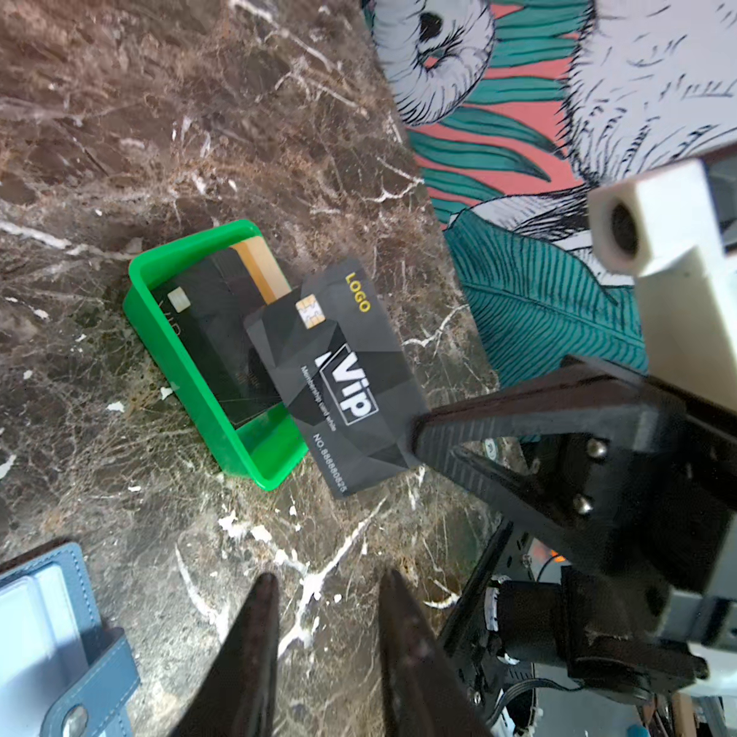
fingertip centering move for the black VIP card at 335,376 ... 6 mm right, 3 mm up
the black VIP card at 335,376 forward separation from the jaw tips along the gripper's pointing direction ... 89 mm
